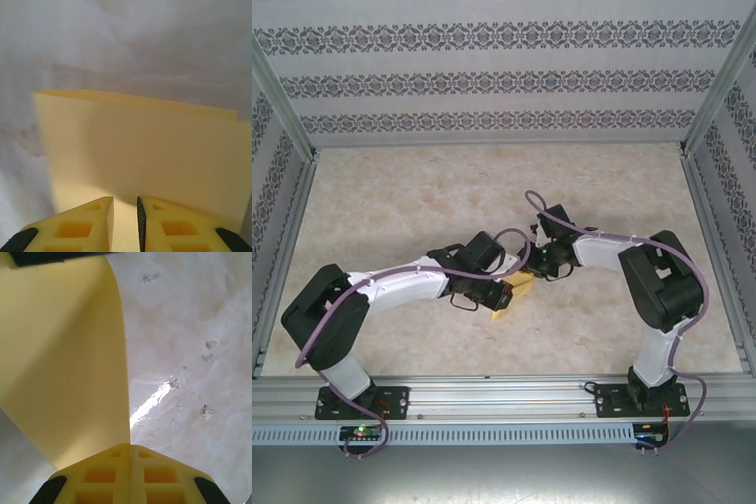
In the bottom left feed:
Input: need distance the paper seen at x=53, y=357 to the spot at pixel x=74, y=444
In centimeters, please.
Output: 5.6 cm
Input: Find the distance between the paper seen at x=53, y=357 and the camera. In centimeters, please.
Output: 12.3 cm
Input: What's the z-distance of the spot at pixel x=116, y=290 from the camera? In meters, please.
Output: 0.137 m
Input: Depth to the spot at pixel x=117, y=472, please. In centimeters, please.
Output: 6.7 cm
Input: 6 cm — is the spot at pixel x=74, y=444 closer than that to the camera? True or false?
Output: false
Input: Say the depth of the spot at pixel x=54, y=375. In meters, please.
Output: 0.124 m
